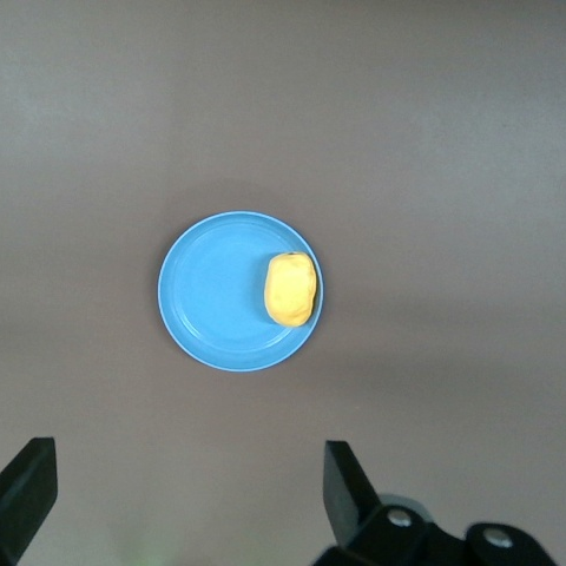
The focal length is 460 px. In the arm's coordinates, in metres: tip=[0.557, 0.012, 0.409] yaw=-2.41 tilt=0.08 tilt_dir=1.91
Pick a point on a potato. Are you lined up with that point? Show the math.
Potato: pixel (291, 289)
Spot straight below the gripper: (222, 270)
Error right in the image ~ 0.081 m
Error up in the image ~ -0.016 m
Image right, in the arm's axes = (cos(yaw), sin(yaw)) = (cos(-2.41), sin(-2.41)) = (-0.744, -0.668)
Image up, in the arm's axes = (-sin(yaw), cos(yaw)) = (0.668, -0.744)
Move = error right * image right + error up * image up = 0.081 * (-0.744, -0.668) + (-0.016) * (0.668, -0.744) = (-0.071, -0.042) m
Goal = tip + move = (0.557, 0.012) + (-0.071, -0.042) = (0.486, -0.030) m
Length of the move = sqrt((-0.071)**2 + (-0.042)**2) = 0.082 m
Lined up (within 0.02 m)? 0.082 >= 0.02, so no
